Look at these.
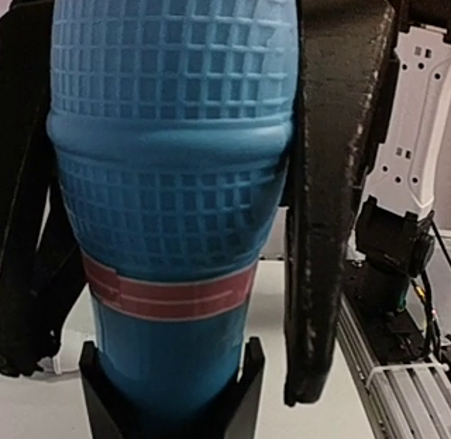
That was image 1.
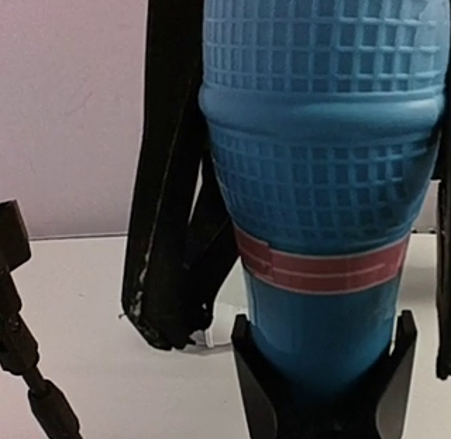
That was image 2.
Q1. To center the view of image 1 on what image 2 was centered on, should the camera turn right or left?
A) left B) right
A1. A)

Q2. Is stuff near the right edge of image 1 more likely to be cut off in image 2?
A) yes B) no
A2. A)

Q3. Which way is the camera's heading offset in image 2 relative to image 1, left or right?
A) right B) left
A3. B)

